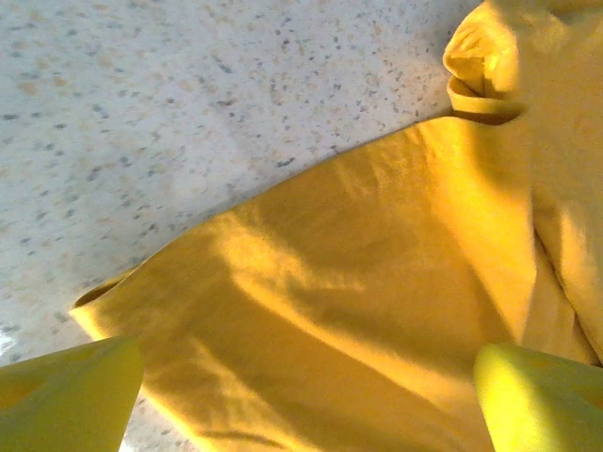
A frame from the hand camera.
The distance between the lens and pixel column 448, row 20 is 177 millimetres.
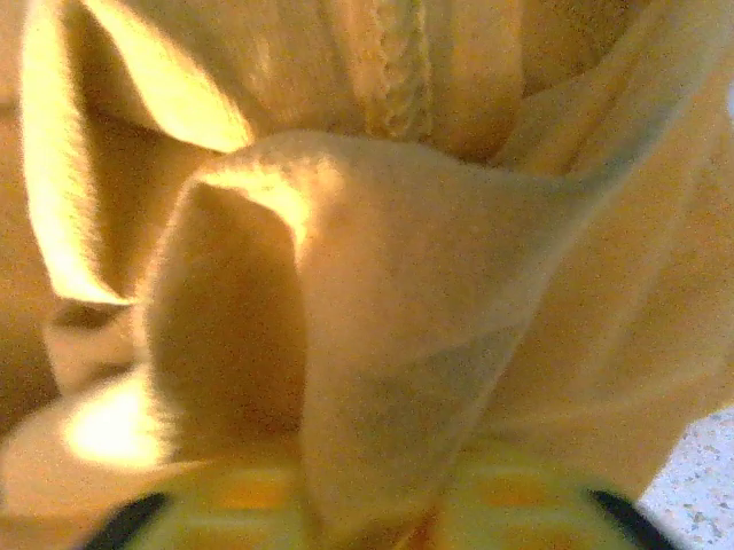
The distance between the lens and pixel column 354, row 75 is 77 millimetres.
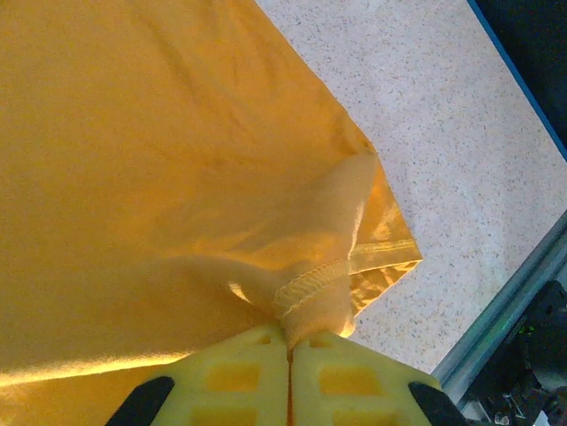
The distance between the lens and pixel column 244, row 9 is 319 millimetres.
